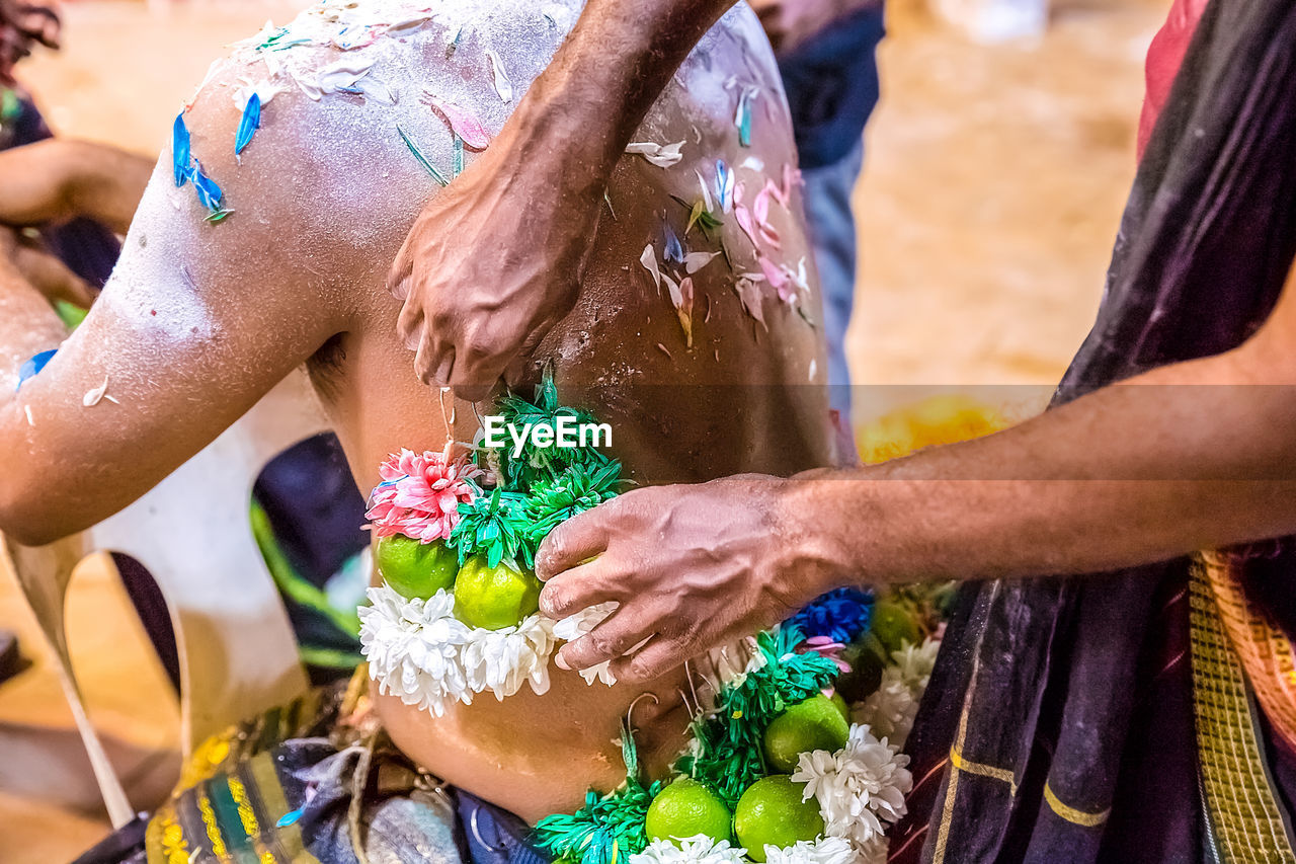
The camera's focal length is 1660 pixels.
What is the length of the green lime seen at (805, 732) at its widest or tallest, whichever is longer? Round it.
Answer:
5 centimetres
Work out how far the white flower chain seen at (455, 651) is from the camera's viewpoint. Round it.
Answer:
84 centimetres
What's the length of the vector from the green lime seen at (805, 732) to the white flower chain seen at (455, 651)? Round it.
Answer:
20 centimetres
